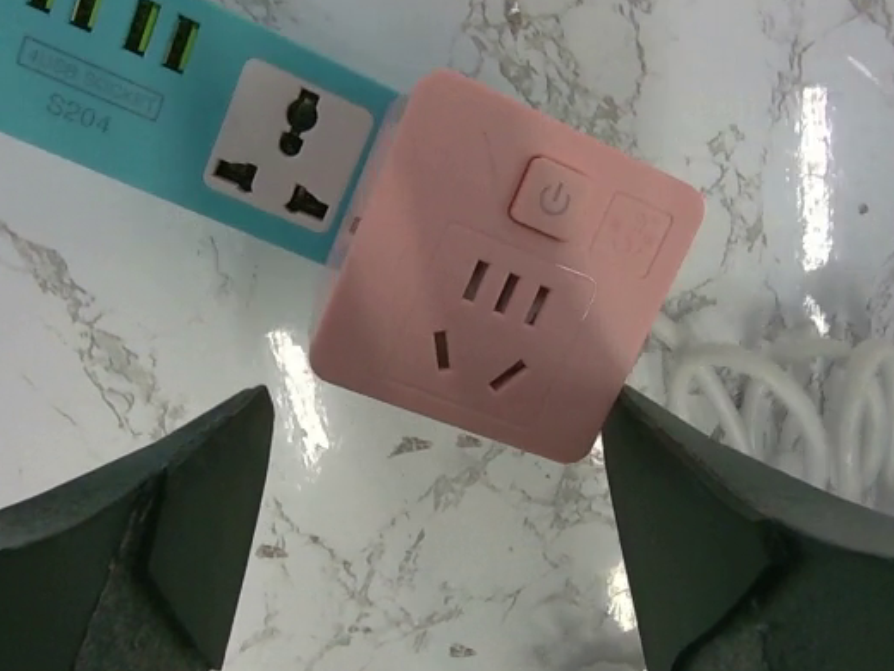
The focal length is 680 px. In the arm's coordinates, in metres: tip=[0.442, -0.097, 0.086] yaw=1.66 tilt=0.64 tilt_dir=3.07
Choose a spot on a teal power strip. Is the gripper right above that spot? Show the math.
Teal power strip: at (85, 57)
Spot straight below the gripper: (433, 398)
Offset right in the image ≈ -0.078 m
Offset up in the image ≈ 0.074 m
Image right, in the arm's axes = (cos(yaw), sin(yaw)) = (cos(1.66), sin(1.66)) = (-0.089, 0.996)
Image up, in the arm's axes = (-sin(yaw), cos(yaw)) = (-0.996, -0.089)
Move = offset right × image right + offset up × image up = -0.078 × (-0.089, 0.996) + 0.074 × (-0.996, -0.089) = (-0.067, -0.084) m
Goal = tip + move = (0.442, -0.097) + (-0.067, -0.084) = (0.375, -0.181) m
Distance to move = √((-0.067)² + (-0.084)²) = 0.107 m
Lined up (within 0.02 m)? 0.107 ≥ 0.02, so no
